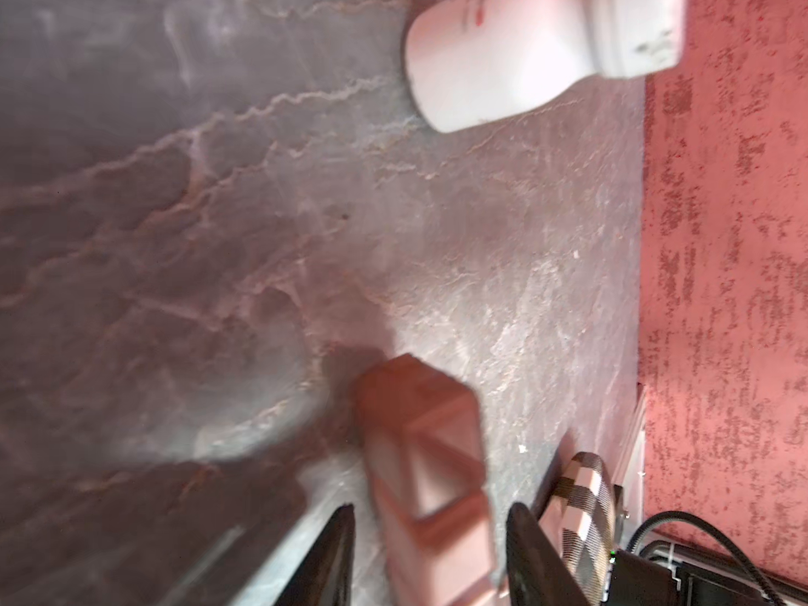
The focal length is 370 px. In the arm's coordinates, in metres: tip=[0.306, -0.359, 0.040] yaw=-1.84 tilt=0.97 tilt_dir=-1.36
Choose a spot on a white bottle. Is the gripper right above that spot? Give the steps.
White bottle: at (499, 48)
Going straight down, the gripper lands at: (428, 528)
Offset right in the image ≈ 0.025 m
Offset up in the image ≈ 0.118 m
Image right, in the arm's axes = (cos(yaw), sin(yaw)) = (cos(-1.84), sin(-1.84)) = (-0.266, -0.964)
Image up, in the arm's axes = (-sin(yaw), cos(yaw)) = (0.964, -0.266)
Move = offset right × image right + offset up × image up = 0.025 × (-0.266, -0.964) + 0.118 × (0.964, -0.266) = (0.107, -0.055) m
Target = tip + move = (0.306, -0.359) + (0.107, -0.055) = (0.413, -0.414) m
Distance to move = √(0.107² + (-0.055)²) = 0.120 m
Lined up (within 0.02 m)? 0.120 ≥ 0.02, so no
